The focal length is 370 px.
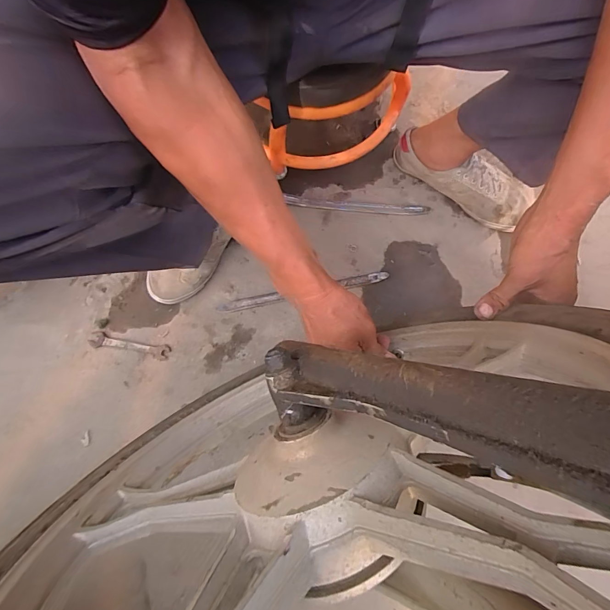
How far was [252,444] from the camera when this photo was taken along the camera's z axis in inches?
23.36

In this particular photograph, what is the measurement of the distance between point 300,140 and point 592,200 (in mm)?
518

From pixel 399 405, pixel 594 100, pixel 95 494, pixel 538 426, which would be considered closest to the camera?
pixel 538 426

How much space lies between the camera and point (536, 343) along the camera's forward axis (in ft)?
1.005

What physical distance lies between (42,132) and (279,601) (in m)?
0.327

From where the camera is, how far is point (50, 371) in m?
0.635

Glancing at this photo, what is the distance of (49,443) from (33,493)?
0.226ft

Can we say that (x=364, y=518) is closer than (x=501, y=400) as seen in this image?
No

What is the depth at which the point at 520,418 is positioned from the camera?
0.123 metres

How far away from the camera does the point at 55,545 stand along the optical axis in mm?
303

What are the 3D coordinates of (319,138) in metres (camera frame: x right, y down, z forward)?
(0.030, -0.325, 0.691)

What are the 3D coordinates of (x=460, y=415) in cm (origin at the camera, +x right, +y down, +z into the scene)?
(6.1, 4.3, 14.2)

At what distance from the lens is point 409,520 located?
0.193 metres

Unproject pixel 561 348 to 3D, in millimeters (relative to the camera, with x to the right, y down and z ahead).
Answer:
(205, 34, 280)

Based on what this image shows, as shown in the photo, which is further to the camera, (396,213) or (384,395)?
(396,213)

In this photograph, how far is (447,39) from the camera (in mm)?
341

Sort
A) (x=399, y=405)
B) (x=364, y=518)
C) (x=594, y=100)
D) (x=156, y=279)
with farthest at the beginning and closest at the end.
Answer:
(x=156, y=279), (x=594, y=100), (x=364, y=518), (x=399, y=405)

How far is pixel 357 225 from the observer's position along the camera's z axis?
0.657 m

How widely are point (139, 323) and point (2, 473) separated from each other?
11.44 inches

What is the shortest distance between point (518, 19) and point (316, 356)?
34.6 centimetres

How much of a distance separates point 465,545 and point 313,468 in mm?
99

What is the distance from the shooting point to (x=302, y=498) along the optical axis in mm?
229

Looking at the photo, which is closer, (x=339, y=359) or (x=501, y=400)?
(x=501, y=400)
